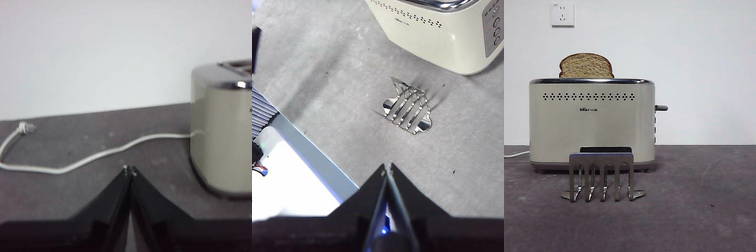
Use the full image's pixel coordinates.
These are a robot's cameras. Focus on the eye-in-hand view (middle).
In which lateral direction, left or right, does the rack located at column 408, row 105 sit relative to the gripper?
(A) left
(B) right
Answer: (B)
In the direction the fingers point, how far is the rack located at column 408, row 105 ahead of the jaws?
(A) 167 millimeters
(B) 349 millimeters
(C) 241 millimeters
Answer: (B)
